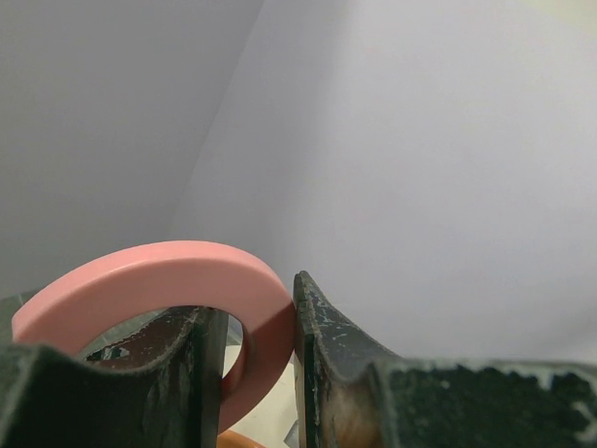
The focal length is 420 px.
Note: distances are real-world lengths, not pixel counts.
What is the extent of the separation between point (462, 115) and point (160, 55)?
557 millimetres

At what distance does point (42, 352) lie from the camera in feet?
0.12

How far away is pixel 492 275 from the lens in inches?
30.92

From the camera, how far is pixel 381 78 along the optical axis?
81.0 centimetres

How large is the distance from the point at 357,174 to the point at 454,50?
0.28 m

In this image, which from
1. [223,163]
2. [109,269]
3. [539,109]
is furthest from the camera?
[223,163]

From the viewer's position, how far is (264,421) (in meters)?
0.56

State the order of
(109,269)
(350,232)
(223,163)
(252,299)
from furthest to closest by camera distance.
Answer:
(223,163) → (350,232) → (252,299) → (109,269)

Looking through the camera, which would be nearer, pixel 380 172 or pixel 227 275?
pixel 227 275

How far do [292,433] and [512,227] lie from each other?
517 millimetres

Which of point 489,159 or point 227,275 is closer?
point 227,275

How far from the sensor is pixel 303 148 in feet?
2.95

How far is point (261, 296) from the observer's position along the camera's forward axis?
0.363 feet

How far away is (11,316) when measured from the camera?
29.56 inches

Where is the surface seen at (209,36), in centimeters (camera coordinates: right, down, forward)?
(-17.6, -37.0, 81.8)

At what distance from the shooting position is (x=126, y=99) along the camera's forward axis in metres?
0.74

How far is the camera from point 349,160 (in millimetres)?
863

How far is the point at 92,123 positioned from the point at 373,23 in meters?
0.55

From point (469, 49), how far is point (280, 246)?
540 mm

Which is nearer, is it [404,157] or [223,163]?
[404,157]

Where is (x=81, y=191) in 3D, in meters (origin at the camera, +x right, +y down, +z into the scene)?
(-0.416, -0.062, 0.782)

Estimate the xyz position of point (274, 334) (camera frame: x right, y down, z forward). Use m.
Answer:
(-0.007, 0.031, 0.119)

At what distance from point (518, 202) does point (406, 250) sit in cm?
21.5
